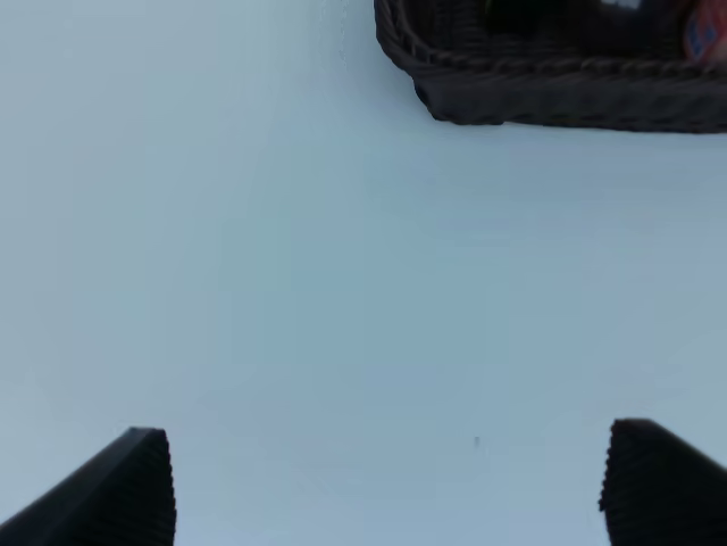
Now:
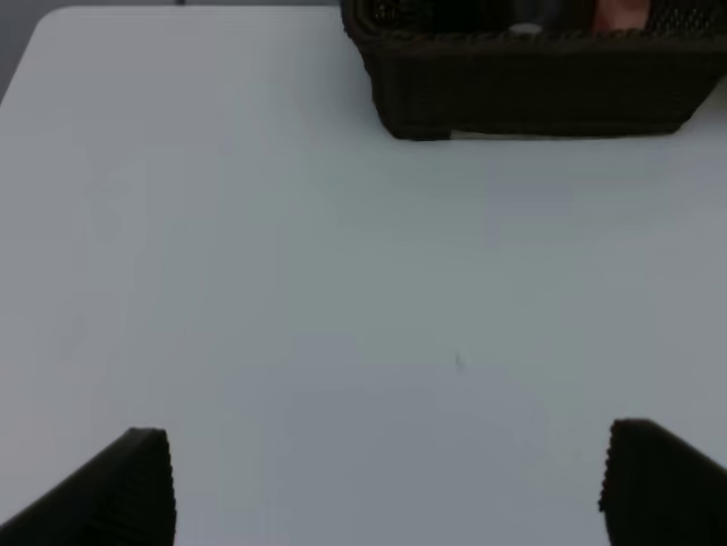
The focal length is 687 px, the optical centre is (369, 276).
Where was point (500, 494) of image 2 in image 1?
out of view
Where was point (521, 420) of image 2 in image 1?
[519, 518]
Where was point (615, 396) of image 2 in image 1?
hidden
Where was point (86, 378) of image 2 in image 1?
[82, 441]
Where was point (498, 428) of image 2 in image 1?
[493, 525]
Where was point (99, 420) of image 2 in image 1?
hidden
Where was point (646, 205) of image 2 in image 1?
[709, 242]
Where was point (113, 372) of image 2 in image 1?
[108, 436]
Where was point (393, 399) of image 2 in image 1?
[391, 485]
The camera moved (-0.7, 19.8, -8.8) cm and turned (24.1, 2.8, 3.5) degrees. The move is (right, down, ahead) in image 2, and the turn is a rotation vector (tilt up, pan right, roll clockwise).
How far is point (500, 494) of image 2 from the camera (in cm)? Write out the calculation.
In image 1: out of view, so can't triangulate
Depth ~ 36.8 cm
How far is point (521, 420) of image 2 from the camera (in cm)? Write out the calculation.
In image 1: (519, 518)
Lens distortion: small
With the camera's turn undone = (519, 518) rotated by (-24.1, -2.8, -3.5) degrees = (551, 908)
Disparity in y = 908 - 420 = 488 px
Pixels from centre = 908 - 276 = 632 px
Depth = (focal length * move down - pixels from centre * move ahead) / disparity = (687 * 19.8 - 632 * (-8.8)) / 488 = (13602.6 - (-5561.6)) / 488 = 19164.2 / 488 = 39.3 cm
